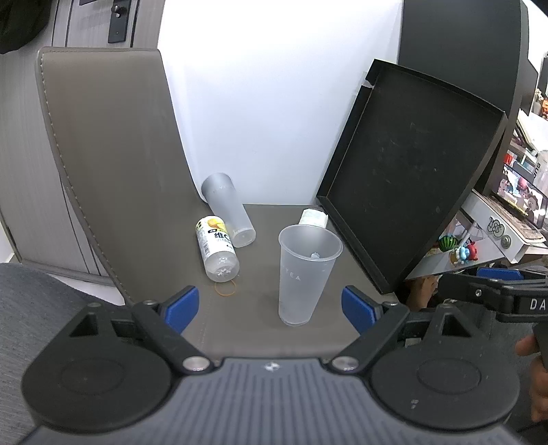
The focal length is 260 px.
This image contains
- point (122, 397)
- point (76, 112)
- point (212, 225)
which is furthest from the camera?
point (212, 225)

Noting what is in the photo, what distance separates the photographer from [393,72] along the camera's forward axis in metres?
0.447

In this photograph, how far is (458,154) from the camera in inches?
12.62

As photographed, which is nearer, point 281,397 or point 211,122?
point 281,397

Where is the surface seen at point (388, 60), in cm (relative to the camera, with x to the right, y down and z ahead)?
(29.0, -41.2, 47.8)

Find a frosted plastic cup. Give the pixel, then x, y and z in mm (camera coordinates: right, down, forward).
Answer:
(303, 274), at (50, 55, 356)

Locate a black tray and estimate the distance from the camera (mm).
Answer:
(411, 171), 420 mm

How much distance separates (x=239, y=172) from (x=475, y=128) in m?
0.527

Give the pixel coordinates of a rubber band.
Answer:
(225, 288)

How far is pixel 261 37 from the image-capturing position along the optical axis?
0.440m

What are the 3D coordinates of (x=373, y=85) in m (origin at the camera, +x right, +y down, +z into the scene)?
(0.254, -0.354, 0.521)

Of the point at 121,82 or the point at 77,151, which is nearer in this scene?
the point at 77,151

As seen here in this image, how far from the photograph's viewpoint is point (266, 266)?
1.790ft

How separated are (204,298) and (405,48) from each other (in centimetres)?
68.8

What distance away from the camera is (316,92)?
0.533 meters

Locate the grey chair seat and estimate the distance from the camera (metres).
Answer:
(267, 329), 0.428 metres

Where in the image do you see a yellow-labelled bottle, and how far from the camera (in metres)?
(218, 244), 0.490 metres

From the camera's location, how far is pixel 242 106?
1.764 ft

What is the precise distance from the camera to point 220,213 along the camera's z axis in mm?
592

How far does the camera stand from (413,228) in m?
0.418

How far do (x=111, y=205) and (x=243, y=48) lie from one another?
0.425 m

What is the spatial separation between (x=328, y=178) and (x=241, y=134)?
0.830 feet
